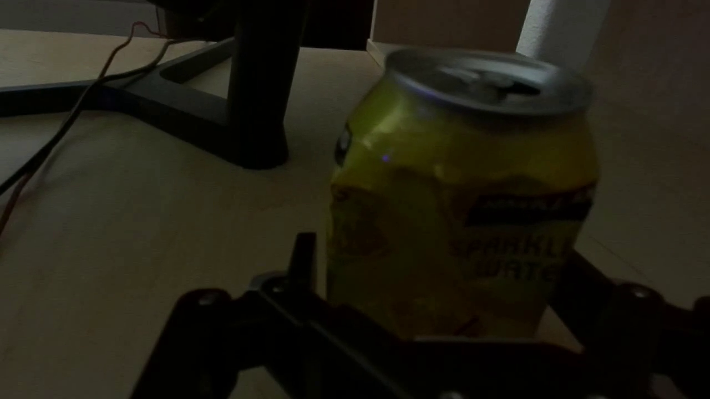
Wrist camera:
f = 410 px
Q: How much distance separates the camera from the point at [449, 240]?
A: 0.112 m
Q: How far does the point at [644, 29] lie from the point of view of this shot?
A: 0.433 m
Q: Which one's further back, the point at [90, 179] or the point at [597, 41]?
A: the point at [597, 41]
